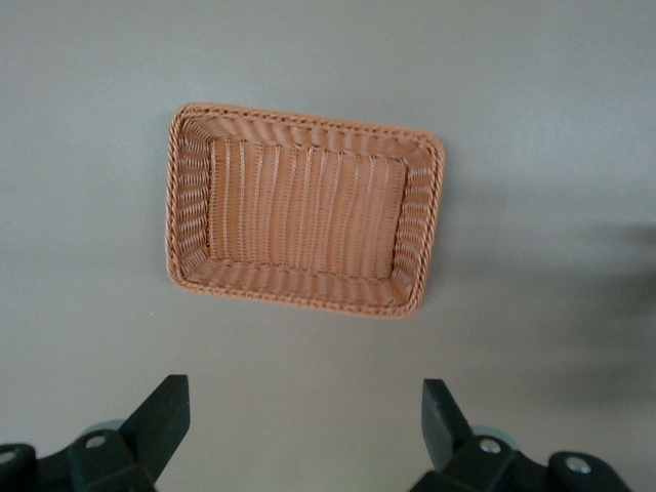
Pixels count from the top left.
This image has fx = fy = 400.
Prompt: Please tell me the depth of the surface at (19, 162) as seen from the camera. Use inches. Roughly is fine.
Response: about 22 in

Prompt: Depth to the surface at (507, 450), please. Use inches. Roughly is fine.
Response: about 4 in

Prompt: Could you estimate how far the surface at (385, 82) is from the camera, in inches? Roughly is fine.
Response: about 21 in

